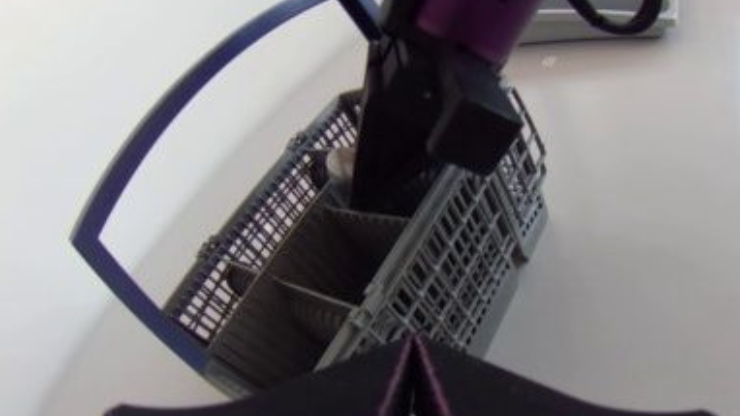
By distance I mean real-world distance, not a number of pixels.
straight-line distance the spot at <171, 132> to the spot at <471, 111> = 66.5 cm
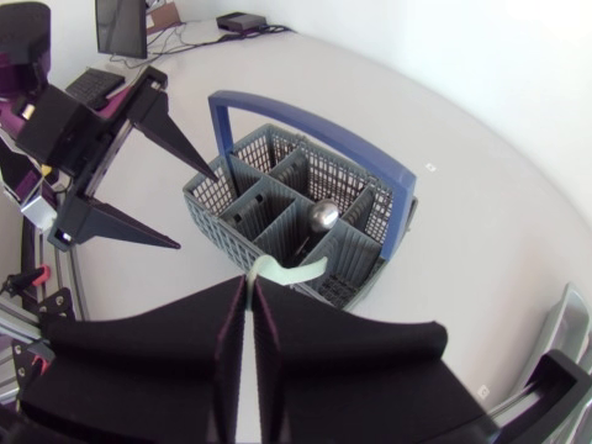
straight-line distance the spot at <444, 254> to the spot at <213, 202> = 33.7 cm
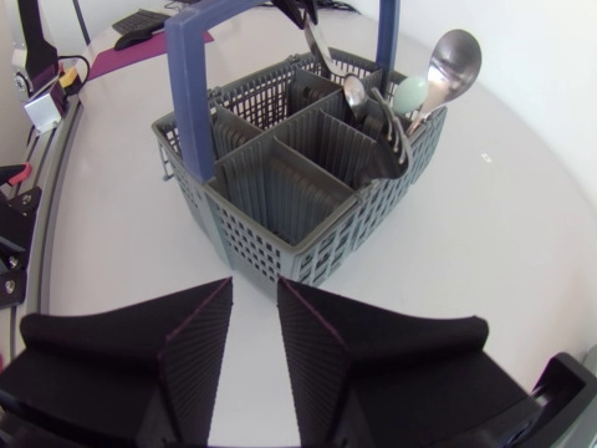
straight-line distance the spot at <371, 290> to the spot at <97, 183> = 35.2 cm
